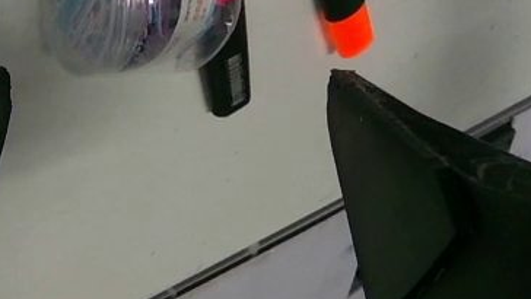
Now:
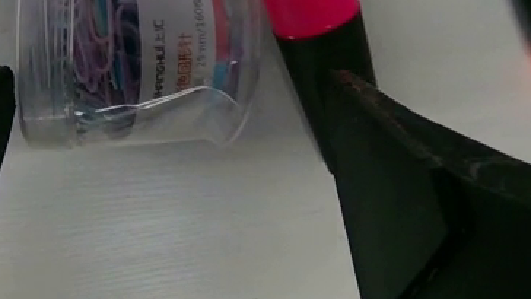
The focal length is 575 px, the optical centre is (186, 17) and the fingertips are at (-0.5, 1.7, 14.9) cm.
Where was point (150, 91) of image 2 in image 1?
[183, 16]
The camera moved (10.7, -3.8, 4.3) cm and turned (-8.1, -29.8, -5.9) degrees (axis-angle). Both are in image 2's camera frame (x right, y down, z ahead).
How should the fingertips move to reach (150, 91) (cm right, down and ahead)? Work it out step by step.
Same point in image 1: (183, 16)
Lens distortion: small
Without the rotation = (183, 16) rotated by (8.1, 29.8, 5.9) degrees = (518, -57)
Disparity in x = 518 - 150 = 368 px
Pixels from centre = 518 - 186 = 332 px
Depth = (focal length * move right - pixels from centre * move ahead) / disparity = (575 * 10.7 - 332 * 4.3) / 368 = (6152.5 - 1427.6) / 368 = 4724.9 / 368 = 12.8 cm
Right of the camera = (x - centre x) * depth / focal length = (150 - 186) * 12.8 / 575 = -0.8 cm
Down from the camera = (y - centre y) * depth / focal length = (91 - 17) * 12.8 / 575 = 1.6 cm
From the fingertips = (right, down, depth) - fingertips = (-0.8, 1.6, 12.8) - (-0.5, 1.7, 14.9) = (-0.3, -0.1, -2.1) cm
Is that point where the fingertips would close? maybe
